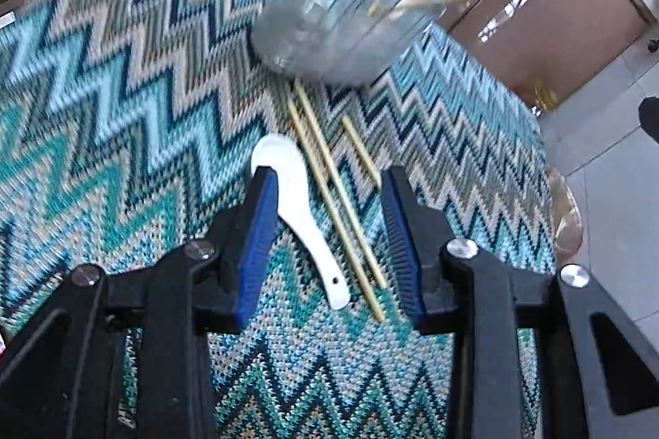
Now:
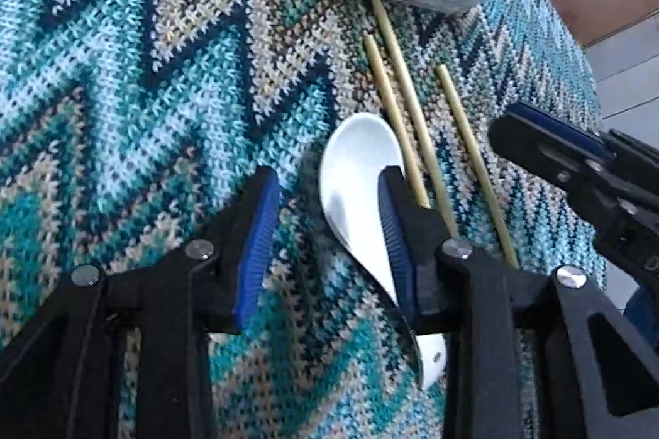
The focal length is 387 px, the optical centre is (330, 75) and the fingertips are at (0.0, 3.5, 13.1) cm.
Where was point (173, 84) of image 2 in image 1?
[182, 125]
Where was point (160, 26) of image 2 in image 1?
[175, 100]
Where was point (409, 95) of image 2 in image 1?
[316, 135]
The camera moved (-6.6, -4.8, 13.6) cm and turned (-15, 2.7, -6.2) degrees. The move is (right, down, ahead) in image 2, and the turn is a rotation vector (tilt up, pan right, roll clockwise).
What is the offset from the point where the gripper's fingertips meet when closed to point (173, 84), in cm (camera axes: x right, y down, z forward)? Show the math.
Same point in image 1: (182, 125)
Lens distortion: small
With the camera's turn undone = (182, 125) rotated by (15, -2.7, 6.2) degrees = (161, 5)
Parallax in y = 5 - 84 = -79 px
Pixels from centre = 5 - 75 = -70 px
Depth = (focal length * move down - pixels from centre * move ahead) / parallax = (387 * (-4.8) - (-70) * 13.6) / (-79) = (-1857.6 - (-952)) / (-79) = -905.6 / (-79) = 11.5 cm
Right of the camera: about -5.0 cm
Down from the camera: about 0.3 cm
From the fingertips = (right, down, depth) - fingertips = (-5.0, 0.3, 11.5) - (0.0, 3.5, 13.1) = (-5.0, -3.2, -1.6) cm
Is that point where the fingertips would close? no
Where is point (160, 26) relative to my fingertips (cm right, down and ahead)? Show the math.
Same point in image 1: (175, 100)
Lens distortion: too large to triangulate
Estimated depth: about 12.4 cm
Right of the camera: about -5.9 cm
Down from the camera: about -1.7 cm
From the fingertips = (right, down, depth) - fingertips = (-5.9, -1.7, 12.4) - (0.0, 3.5, 13.1) = (-5.9, -5.2, -0.7) cm
Is that point where the fingertips would close? no
